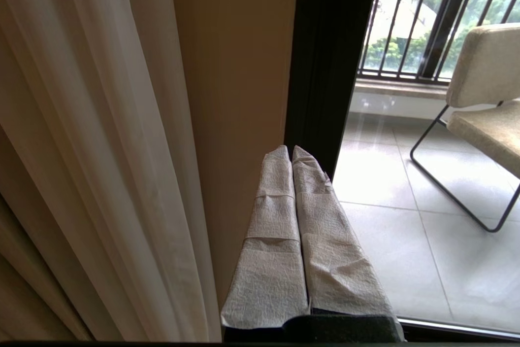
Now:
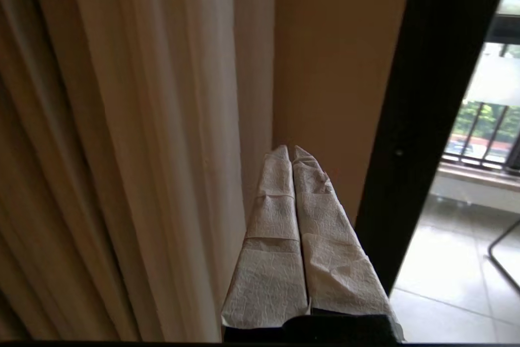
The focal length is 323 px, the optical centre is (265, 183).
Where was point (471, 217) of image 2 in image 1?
[392, 128]
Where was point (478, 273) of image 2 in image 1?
[403, 175]
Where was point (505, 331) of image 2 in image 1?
[429, 219]
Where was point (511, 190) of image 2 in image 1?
[425, 98]
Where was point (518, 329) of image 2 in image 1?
[439, 215]
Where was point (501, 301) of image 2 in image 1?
[424, 196]
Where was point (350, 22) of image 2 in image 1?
out of view
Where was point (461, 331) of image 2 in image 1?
[394, 226]
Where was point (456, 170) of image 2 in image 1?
[376, 84]
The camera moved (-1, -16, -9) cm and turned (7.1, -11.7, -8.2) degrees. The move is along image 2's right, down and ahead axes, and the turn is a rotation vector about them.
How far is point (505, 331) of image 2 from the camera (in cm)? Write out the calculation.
Same point in image 1: (429, 219)
Lens distortion: small
Without the rotation = (429, 219) rotated by (-7.1, 11.7, 8.2) degrees = (518, 301)
Parallax in y = 301 - 331 = -30 px
Pixels from centre = 301 - 183 = 118 px
Depth = (focal length * move down - pixels from centre * move ahead) / parallax = (323 * (-16) - 118 * (-9)) / (-30) = (-5168 - (-1062)) / (-30) = -4106 / (-30) = 136.9 cm
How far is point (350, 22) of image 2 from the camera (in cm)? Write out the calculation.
Same point in image 1: out of view, so can't triangulate
Depth by eye ~ 36.6 cm
